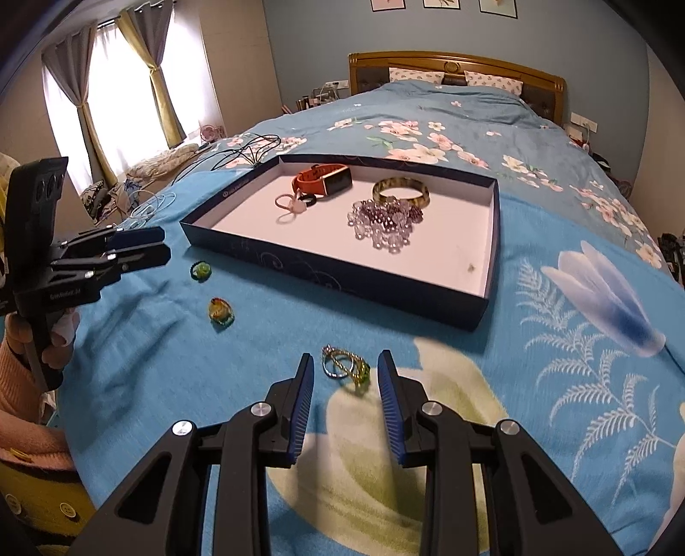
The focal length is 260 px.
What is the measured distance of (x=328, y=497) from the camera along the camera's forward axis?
0.326 feet

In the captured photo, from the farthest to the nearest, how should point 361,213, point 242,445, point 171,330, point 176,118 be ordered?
point 176,118 > point 361,213 > point 171,330 > point 242,445

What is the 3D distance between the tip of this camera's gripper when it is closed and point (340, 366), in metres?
0.020

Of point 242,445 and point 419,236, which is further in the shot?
point 419,236

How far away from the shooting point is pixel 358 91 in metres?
1.813

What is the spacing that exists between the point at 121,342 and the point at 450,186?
37.4cm

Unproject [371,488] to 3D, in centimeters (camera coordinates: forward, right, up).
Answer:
(10.0, 1.3, -9.2)

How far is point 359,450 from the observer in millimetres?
115

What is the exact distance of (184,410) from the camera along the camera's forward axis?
0.443ft

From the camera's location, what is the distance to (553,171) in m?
0.552

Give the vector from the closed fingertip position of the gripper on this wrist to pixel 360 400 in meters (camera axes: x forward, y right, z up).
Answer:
(0.004, 0.008, -0.020)

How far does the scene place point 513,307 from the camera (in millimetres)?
159

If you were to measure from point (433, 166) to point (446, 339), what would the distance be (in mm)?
208

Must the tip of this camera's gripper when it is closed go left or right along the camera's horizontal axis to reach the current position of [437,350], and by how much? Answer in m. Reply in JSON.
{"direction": "right", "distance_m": 0.054}

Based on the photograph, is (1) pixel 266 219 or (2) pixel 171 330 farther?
(1) pixel 266 219

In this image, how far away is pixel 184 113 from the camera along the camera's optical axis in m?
1.740

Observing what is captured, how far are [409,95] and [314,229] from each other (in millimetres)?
1719

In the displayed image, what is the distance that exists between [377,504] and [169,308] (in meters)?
0.218

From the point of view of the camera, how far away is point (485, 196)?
9.56 inches

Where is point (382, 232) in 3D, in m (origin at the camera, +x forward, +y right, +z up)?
(0.226, 0.034, 0.056)

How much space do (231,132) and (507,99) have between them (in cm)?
235.3

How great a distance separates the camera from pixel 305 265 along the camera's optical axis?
0.183 metres

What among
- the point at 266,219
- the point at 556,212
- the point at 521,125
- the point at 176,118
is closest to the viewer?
the point at 266,219

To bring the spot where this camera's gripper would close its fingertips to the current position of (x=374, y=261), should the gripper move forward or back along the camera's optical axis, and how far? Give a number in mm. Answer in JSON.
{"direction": "forward", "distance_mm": 75}

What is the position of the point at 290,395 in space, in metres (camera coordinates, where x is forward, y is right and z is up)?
(0.089, -0.019, -0.036)

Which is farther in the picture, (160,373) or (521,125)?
(521,125)

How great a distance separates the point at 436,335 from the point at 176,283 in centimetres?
23.3
